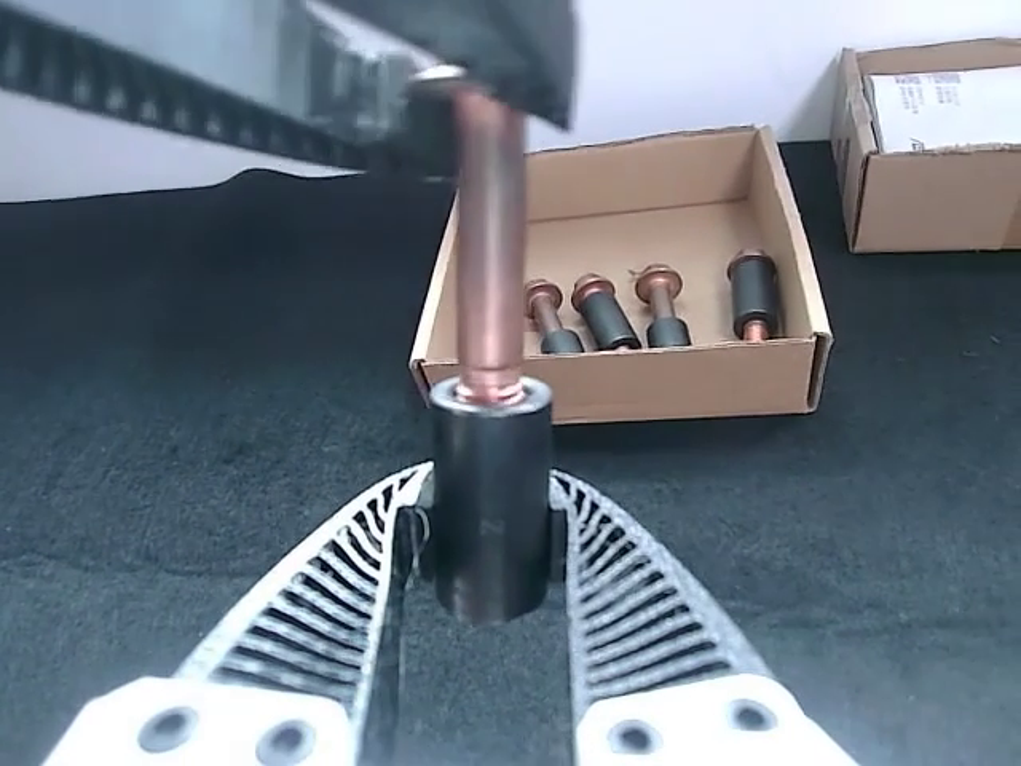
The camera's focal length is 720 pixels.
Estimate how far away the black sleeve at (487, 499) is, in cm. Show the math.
Real span: about 1.9 cm
Opposite edges: (433, 497), (550, 503)
Apparent span = sqrt((550 - 433)^2 + (503 - 497)^2) = 117 px
Depth = focal length * real span / apparent span = 720 * 1.9 / 117 = 11.7 cm
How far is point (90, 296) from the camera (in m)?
0.44
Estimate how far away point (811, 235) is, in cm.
35.0
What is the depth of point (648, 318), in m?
0.33
